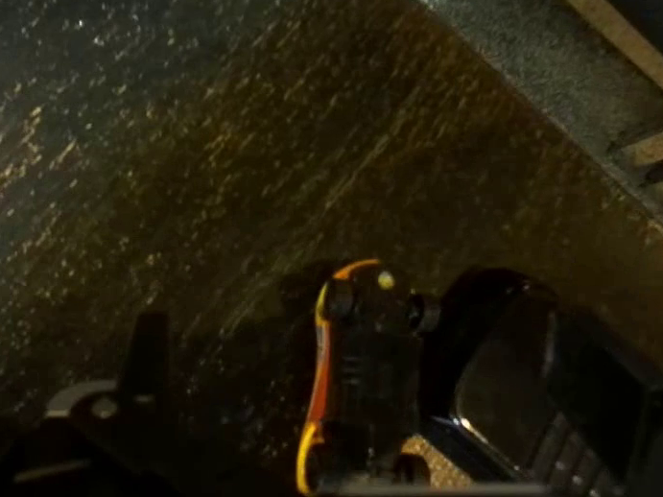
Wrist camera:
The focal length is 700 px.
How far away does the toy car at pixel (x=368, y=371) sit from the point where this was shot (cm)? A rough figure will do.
Depth: 20 cm.
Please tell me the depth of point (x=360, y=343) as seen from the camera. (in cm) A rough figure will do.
I'd say 20 cm.
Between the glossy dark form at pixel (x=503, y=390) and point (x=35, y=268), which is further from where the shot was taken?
The farther one is the glossy dark form at pixel (x=503, y=390).
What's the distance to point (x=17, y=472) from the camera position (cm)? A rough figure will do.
Roughly 10 cm.
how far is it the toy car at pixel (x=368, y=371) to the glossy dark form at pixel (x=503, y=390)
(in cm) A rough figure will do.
I get 4 cm.
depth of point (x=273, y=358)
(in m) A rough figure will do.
I'd estimate 0.20 m.
